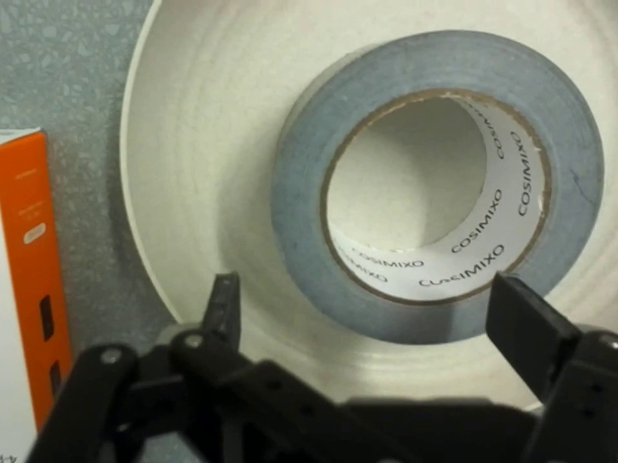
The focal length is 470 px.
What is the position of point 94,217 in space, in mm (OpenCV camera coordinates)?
(-107, -7, 229)

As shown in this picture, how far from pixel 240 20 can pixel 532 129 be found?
0.121 metres

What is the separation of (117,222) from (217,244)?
5.3cm

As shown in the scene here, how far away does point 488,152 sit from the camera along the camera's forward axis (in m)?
0.221

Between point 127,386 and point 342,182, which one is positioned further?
point 342,182

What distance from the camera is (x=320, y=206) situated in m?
0.167

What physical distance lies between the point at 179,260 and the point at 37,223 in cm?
6.8

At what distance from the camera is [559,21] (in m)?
0.207

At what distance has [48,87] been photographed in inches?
8.16

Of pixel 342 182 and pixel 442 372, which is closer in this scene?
pixel 342 182

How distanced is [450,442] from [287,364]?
0.158 metres

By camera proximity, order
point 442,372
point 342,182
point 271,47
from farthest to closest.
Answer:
point 442,372
point 342,182
point 271,47

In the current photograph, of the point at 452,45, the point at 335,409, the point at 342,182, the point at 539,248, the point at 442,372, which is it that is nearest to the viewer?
the point at 335,409

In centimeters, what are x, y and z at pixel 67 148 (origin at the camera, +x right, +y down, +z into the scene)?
(-11.5, -3.9, 21.7)

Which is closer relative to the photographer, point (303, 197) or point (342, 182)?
point (303, 197)

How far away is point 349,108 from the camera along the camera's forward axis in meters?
0.157

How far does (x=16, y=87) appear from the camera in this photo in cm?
20.6

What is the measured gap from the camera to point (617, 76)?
0.214 meters

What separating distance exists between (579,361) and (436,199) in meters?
0.133

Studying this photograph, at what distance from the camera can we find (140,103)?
0.188 meters

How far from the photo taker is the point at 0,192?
18.2 centimetres

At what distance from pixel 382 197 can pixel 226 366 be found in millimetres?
144

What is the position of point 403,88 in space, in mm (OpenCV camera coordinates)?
(30, -46, 156)
